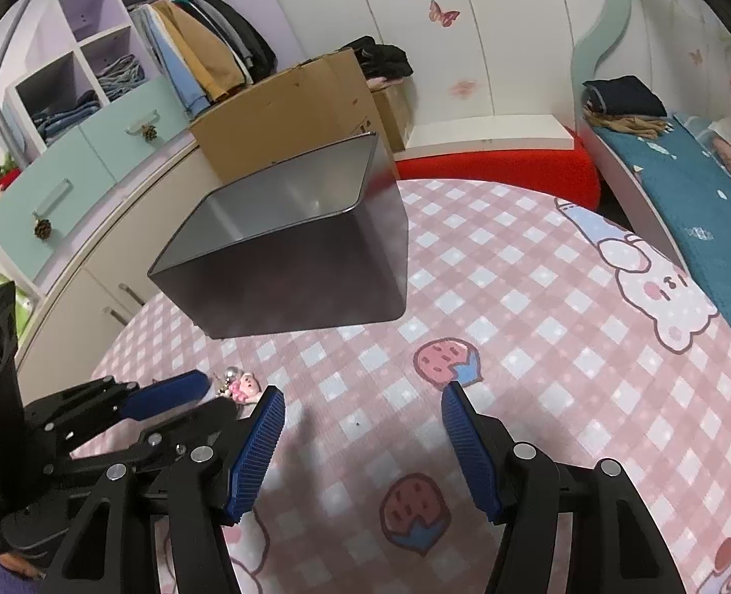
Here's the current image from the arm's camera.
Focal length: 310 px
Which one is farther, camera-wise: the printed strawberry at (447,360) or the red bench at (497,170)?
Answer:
red bench
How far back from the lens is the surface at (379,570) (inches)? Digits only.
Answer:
3.3
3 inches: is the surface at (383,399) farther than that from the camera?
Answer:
yep
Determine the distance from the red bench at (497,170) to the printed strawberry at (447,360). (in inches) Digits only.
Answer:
42.2
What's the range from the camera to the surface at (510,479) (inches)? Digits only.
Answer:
2.5
